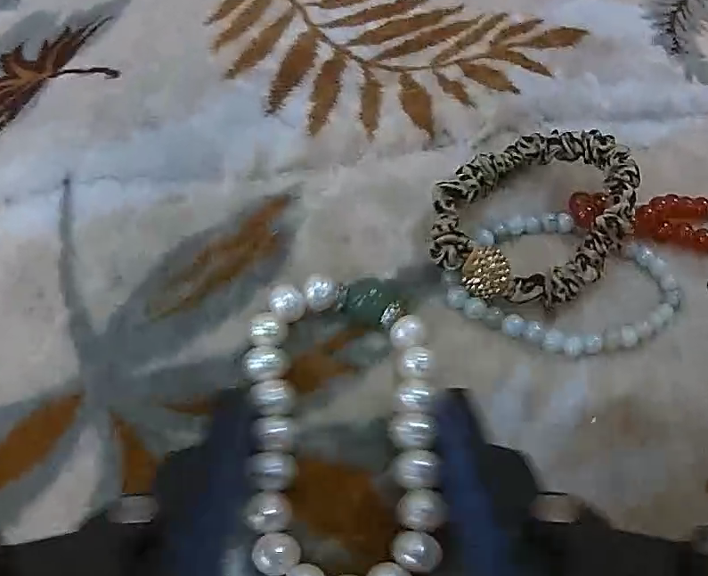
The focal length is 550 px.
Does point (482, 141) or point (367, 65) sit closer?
point (482, 141)

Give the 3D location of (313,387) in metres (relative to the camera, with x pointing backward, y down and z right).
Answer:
(-0.129, 0.024, -0.010)

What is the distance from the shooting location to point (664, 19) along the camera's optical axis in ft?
0.753

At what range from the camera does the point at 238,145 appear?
169 mm

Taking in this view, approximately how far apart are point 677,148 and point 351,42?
135 millimetres

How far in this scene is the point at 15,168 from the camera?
0.531 ft

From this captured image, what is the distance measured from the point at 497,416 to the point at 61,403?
107 mm

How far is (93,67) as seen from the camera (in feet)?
0.642

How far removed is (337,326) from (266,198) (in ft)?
0.154

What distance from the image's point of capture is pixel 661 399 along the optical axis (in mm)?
127

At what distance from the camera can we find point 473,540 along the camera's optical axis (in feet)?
0.269

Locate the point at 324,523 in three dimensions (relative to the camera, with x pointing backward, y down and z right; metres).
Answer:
(-0.111, 0.051, -0.006)

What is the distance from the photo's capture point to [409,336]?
5.35 inches

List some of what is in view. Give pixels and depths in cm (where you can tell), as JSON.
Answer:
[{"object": "leopard-print scrunchie", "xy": [533, 219], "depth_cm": 15.6}, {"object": "white pearl bracelet", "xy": [337, 460]}, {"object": "pale bead bracelet", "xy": [582, 326]}, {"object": "red bead bracelet", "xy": [680, 215]}]

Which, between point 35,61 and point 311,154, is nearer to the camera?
point 311,154

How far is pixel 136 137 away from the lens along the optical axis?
16.9 centimetres

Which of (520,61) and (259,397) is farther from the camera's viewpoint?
(520,61)

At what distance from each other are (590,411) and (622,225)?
0.168ft
